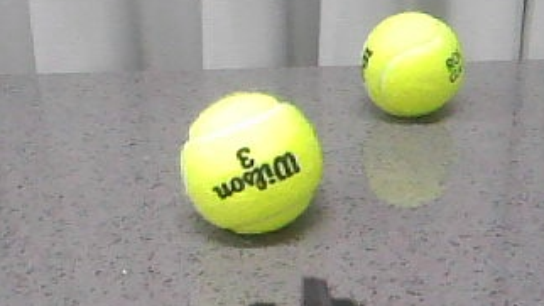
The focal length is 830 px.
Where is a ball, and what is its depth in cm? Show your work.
Location: (252, 153)
Endpoints: (181, 163), (321, 163)
Apparent size = 321 - 181 = 140 px
Real size ≈ 6.9 cm
Depth = focal length · real size / apparent size = 830 · 6.9 / 140 = 40.9 cm
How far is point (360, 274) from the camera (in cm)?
38.3
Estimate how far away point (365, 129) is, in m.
0.555
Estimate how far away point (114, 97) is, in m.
0.649
